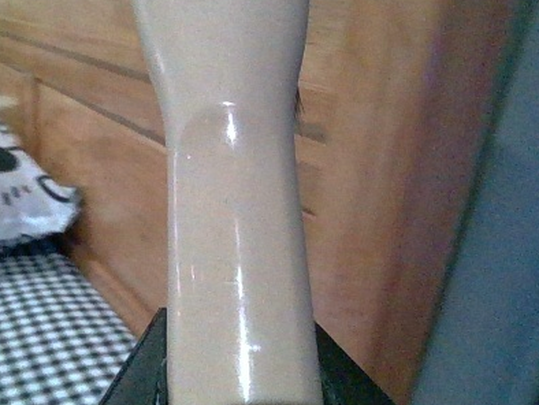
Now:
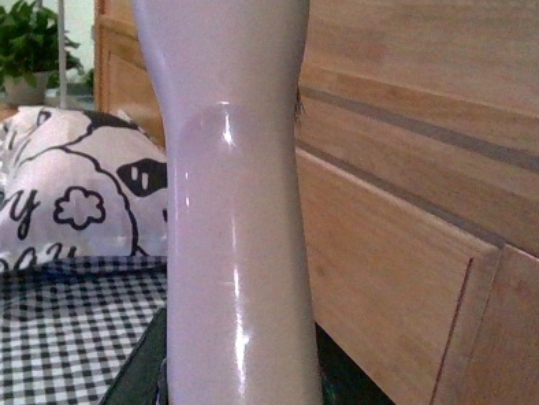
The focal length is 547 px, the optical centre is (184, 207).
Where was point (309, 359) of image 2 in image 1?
on the gripper
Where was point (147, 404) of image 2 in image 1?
on the gripper
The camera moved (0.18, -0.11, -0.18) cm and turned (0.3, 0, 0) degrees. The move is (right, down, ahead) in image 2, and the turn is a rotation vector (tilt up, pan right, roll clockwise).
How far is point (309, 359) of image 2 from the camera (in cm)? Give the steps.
Match in image 1: it moves with the camera, so can't triangulate
Depth ≈ 7.9 cm
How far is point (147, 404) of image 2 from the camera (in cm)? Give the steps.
Match in image 1: it moves with the camera, so can't triangulate
Depth ≈ 7.2 cm
